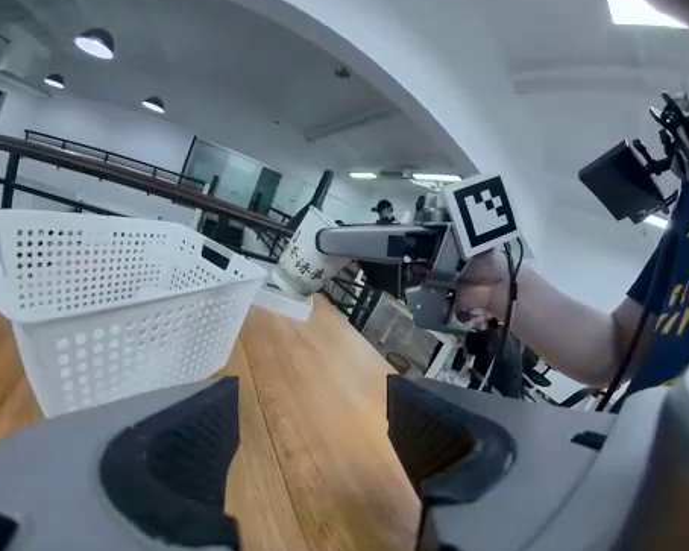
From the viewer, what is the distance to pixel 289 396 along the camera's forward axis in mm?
408

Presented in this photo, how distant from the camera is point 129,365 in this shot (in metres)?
0.161

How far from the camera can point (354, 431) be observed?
393 millimetres

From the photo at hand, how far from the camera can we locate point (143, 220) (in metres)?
0.319

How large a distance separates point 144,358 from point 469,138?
2417 mm

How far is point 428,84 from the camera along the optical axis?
1346 millimetres

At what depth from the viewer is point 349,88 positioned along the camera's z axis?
3.075 m

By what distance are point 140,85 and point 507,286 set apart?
6.501m

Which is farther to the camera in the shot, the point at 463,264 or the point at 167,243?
the point at 167,243

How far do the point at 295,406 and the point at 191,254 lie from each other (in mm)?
362

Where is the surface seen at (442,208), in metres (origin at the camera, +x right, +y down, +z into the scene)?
(0.096, -0.064, 0.213)

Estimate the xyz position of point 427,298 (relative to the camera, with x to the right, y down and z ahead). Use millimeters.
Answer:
(82, 23, 223)

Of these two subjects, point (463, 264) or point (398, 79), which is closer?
point (463, 264)

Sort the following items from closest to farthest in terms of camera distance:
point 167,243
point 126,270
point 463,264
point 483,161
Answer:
point 463,264 → point 126,270 → point 167,243 → point 483,161

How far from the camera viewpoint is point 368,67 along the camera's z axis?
115.9 centimetres

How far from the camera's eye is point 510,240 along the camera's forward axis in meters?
0.197

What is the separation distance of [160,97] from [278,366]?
6.262 m

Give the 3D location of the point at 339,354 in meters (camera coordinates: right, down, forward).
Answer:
(-0.013, 0.230, 0.650)

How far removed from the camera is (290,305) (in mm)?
725

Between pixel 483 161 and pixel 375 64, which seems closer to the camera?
pixel 375 64

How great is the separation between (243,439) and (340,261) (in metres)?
0.298

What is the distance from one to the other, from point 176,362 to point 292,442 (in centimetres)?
21.8

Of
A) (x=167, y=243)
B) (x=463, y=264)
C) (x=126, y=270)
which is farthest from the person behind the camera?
(x=167, y=243)
